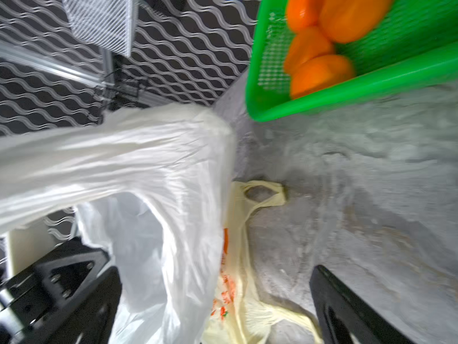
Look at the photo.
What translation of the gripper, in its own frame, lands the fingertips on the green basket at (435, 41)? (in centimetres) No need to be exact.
right by 21 cm / up by 11 cm / forward by 16 cm
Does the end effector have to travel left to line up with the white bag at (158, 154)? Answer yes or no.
yes
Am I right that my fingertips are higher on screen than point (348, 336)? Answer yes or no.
yes
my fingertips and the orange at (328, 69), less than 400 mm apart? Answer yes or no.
yes
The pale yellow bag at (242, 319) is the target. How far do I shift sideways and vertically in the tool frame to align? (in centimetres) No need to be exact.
right by 4 cm / down by 30 cm
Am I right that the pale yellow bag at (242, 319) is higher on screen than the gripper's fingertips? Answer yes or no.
no
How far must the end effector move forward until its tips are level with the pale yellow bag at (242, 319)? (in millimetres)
~140 mm
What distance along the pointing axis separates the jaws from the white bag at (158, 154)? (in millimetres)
~102 mm
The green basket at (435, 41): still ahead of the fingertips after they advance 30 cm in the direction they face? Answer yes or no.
no
